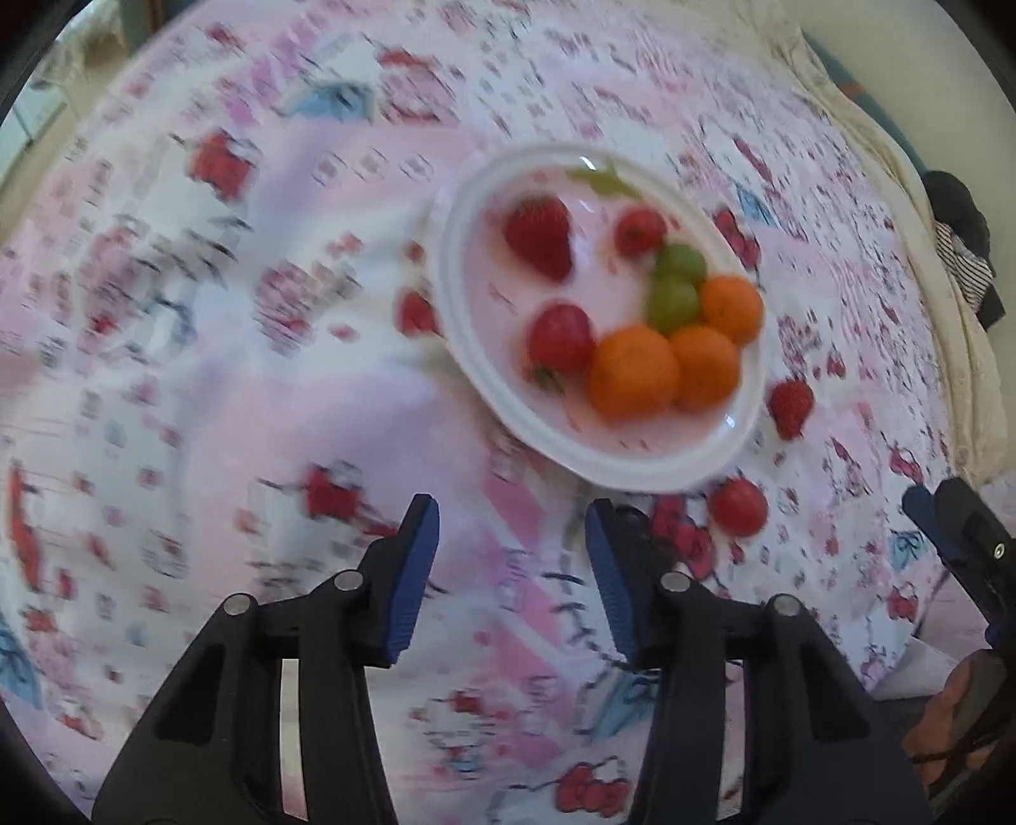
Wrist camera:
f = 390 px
What's the depth to the strawberry near (538, 227) in mm? A rough figure will do. Tell me briefly.
=> 167 mm or so.
Can I get the width of the cherry tomato near (559, 344) in mm? A rough figure will do. Tell me briefly.
=> Approximately 29 mm.
Could you estimate how far the small red fruit near (640, 230) is from the camera in mm? A rough figure will do. Tell me briefly.
=> Close to 191 mm.
What's the range from the camera to the cherry tomato near (559, 344) in mm? A rough figure will do. Tell me briefly.
=> Its depth is about 159 mm.
